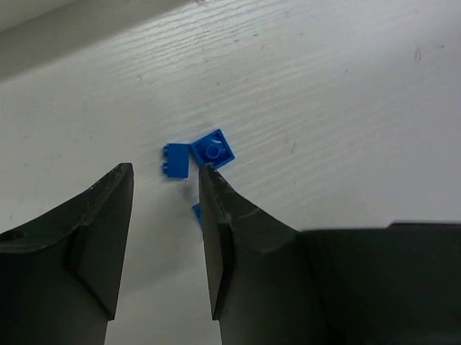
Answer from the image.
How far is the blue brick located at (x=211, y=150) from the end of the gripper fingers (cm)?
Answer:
2.4 cm.
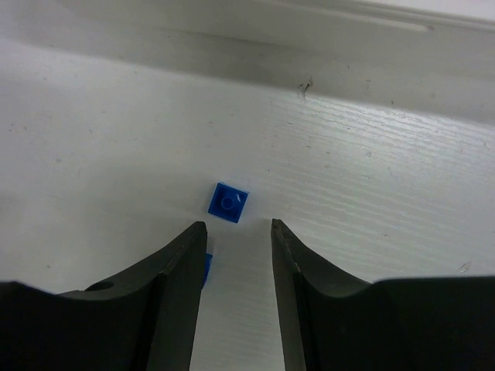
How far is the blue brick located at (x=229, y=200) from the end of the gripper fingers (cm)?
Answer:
1.4 cm.
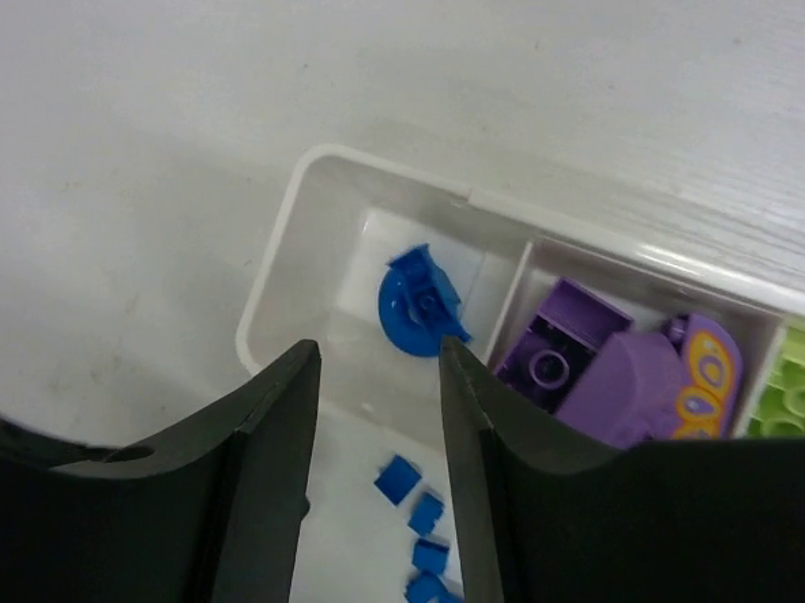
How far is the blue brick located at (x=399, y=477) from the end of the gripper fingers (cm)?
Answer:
12.6 cm.
